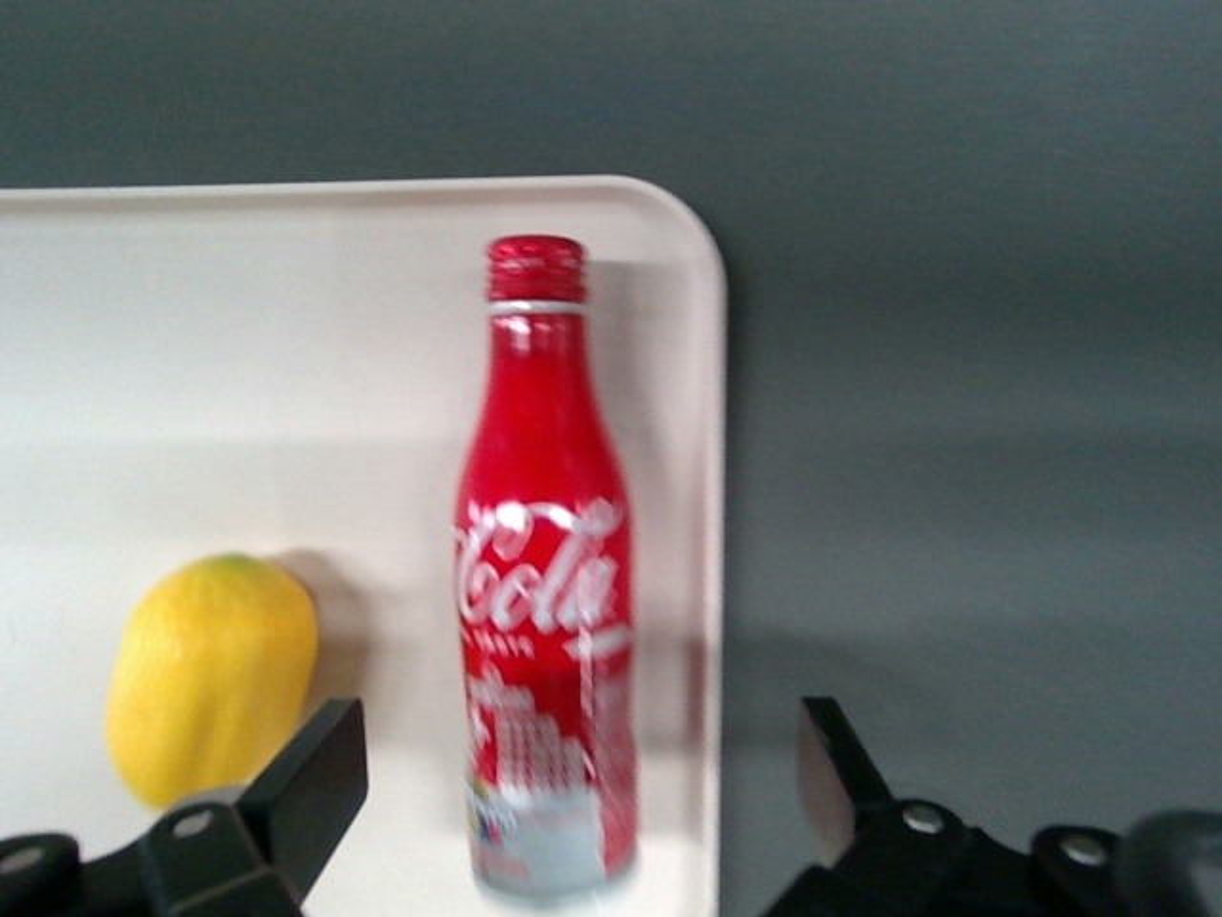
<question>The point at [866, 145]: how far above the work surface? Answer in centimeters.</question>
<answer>Its height is 0.0 centimetres.</answer>
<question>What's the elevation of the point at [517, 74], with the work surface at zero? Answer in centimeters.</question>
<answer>Its height is 0.0 centimetres.</answer>
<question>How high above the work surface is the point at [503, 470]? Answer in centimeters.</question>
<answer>Its height is 4.5 centimetres.</answer>
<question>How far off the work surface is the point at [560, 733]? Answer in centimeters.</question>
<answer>It's 4.8 centimetres up.</answer>
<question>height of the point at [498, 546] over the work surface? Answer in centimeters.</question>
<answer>Its height is 4.9 centimetres.</answer>
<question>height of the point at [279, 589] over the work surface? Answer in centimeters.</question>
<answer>It's 2.1 centimetres up.</answer>
